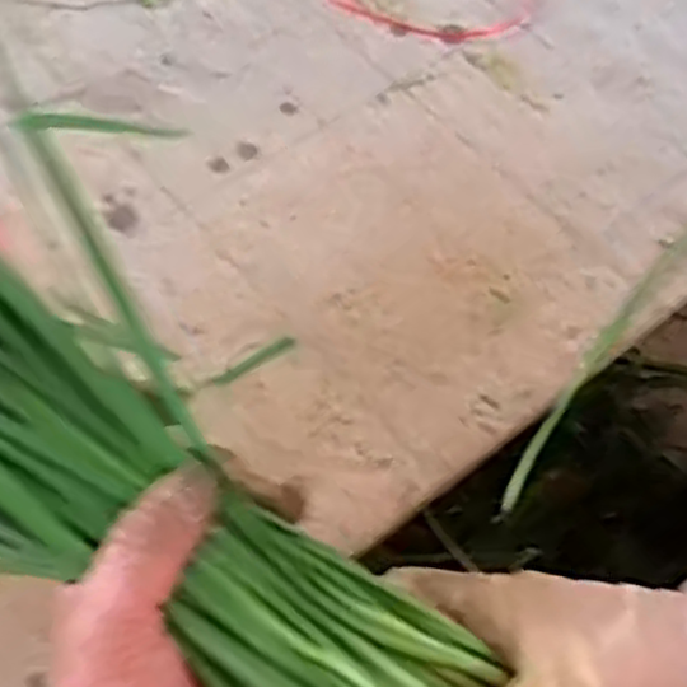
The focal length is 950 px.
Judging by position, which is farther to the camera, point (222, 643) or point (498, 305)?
point (498, 305)

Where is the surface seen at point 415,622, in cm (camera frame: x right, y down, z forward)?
(2.3, 8.9, 30.1)

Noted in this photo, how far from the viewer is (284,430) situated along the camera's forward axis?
449 millimetres

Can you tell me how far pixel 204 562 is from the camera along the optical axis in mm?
278

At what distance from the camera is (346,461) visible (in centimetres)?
44.2

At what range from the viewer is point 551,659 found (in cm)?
28.7

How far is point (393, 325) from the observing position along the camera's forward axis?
0.48m

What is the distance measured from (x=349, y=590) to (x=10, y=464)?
0.356ft

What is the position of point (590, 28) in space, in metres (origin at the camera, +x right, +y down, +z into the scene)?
(0.156, -0.198, 0.606)

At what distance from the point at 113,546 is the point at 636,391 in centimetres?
71.1

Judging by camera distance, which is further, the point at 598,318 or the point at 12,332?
the point at 598,318

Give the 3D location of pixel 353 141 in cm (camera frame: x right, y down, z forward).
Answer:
(0.5, -11.5, 54.3)

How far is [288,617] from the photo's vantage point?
0.913 ft

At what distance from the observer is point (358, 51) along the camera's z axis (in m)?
0.58

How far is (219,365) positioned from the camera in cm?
46.6

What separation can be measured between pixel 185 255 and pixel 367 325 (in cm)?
10.3

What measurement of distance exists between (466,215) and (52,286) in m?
0.22

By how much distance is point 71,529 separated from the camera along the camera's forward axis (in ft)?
0.89

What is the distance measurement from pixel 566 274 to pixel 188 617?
0.30 meters

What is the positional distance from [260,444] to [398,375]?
3.03 inches

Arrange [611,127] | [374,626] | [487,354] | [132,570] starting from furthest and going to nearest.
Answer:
[611,127] → [487,354] → [374,626] → [132,570]

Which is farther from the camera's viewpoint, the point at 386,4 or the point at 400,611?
the point at 386,4

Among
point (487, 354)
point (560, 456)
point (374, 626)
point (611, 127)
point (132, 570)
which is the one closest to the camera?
point (132, 570)
